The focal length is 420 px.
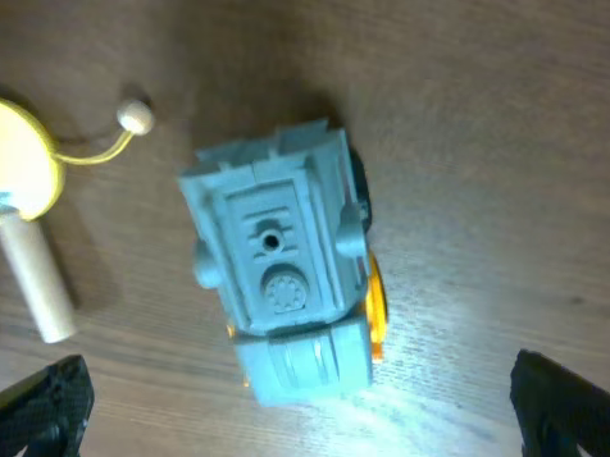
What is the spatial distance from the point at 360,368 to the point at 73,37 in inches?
6.16

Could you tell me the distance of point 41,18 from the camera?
15.0 centimetres

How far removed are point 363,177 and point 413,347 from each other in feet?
0.295

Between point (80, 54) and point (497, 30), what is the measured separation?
0.158 m

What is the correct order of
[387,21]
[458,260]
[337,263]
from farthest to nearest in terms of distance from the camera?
[458,260], [387,21], [337,263]

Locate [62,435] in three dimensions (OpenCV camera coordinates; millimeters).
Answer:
(-50, 43, 83)

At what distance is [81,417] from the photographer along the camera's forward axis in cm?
9.0

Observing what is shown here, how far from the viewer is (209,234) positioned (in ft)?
0.357

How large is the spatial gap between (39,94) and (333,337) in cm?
14.6

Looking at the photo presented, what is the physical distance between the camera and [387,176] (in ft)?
0.574

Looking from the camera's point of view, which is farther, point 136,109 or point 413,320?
point 413,320

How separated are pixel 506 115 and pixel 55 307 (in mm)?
205

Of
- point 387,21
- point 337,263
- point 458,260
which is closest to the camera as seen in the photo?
point 337,263

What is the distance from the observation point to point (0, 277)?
18.5 centimetres

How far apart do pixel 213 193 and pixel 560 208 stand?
154 millimetres

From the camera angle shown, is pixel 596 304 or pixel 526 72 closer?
pixel 526 72

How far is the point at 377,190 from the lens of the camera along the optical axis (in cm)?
17.7

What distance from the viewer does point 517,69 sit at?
162 mm

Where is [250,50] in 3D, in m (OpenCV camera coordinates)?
(-0.021, -0.068, 0.156)

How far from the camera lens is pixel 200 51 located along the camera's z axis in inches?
6.14

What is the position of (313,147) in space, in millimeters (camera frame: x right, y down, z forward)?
(2, -21, 106)

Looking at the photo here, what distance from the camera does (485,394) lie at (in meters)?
0.216
